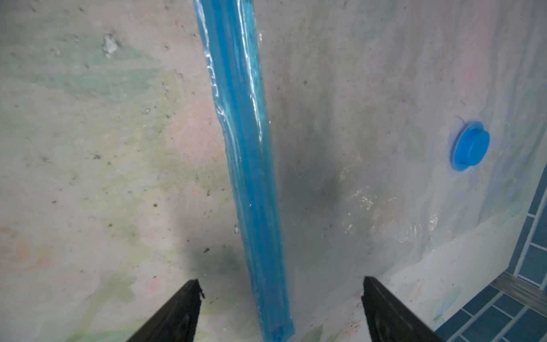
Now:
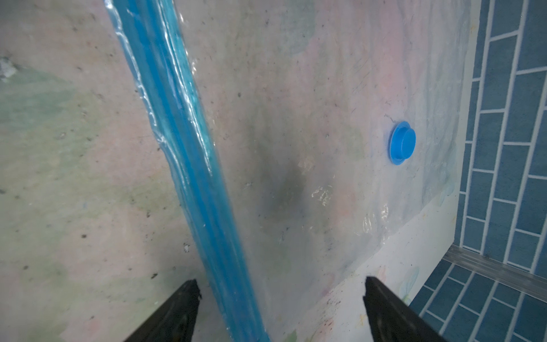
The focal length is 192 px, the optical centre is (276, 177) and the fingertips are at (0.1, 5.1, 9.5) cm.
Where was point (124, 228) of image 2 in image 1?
[187, 203]
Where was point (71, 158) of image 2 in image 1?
[152, 133]
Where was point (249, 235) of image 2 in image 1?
[293, 226]
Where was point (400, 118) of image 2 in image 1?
[473, 119]
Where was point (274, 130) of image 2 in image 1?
[333, 123]
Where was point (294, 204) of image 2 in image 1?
[341, 202]
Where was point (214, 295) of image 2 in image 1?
[249, 274]
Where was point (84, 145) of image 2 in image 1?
[163, 121]
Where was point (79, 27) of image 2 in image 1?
[170, 6]
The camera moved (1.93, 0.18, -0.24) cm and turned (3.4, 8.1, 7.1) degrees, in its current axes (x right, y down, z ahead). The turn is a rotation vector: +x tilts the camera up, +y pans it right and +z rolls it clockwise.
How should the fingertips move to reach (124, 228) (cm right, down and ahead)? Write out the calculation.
In image 1: (187, 203)
Lens distortion: small
Without the rotation = (187, 203) rotated by (-3.4, -8.1, -7.1) degrees = (155, 231)
Shift in x = 155 - 124 = 31 px
Pixels from centre = 155 - 276 = -121 px
Depth = (focal length × move right - pixels from centre × move ahead) / shift = (192 × 1.93 - (-121) × (-0.24)) / 31 = (370.56 - 29.04) / 31 = 341.52 / 31 = 11.0 cm
Right of the camera = (x - centre x) × depth / focal length = (124 - 276) × 11.0 / 192 = -8.7 cm
Down from the camera = (y - centre y) × depth / focal length = (228 - 177) × 11.0 / 192 = 2.9 cm
From the fingertips = (right, down, depth) - fingertips = (-8.7, 2.9, 11.0) - (0.1, 5.1, 9.5) = (-8.8, -2.2, 1.5) cm
If I closed now, would that point be between the fingertips? no
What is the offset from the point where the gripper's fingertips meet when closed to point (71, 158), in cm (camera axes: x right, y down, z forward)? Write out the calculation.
In image 1: (152, 133)
Lens distortion: small
Without the rotation = (152, 133) rotated by (-3.4, -8.1, -7.1) degrees = (107, 160)
Shift in x = 107 - 71 = 36 px
Pixels from centre = 107 - 276 = -169 px
Depth = (focal length × move right - pixels from centre × move ahead) / shift = (192 × 1.93 - (-169) × (-0.24)) / 36 = (370.56 - 40.56) / 36 = 330 / 36 = 9.2 cm
Right of the camera = (x - centre x) × depth / focal length = (71 - 276) × 9.2 / 192 = -9.8 cm
Down from the camera = (y - centre y) × depth / focal length = (158 - 177) × 9.2 / 192 = -0.9 cm
From the fingertips = (right, down, depth) - fingertips = (-9.8, -0.9, 9.2) - (0.1, 5.1, 9.5) = (-9.9, -6.0, -0.3) cm
If I closed now, would that point be between the fingertips? no
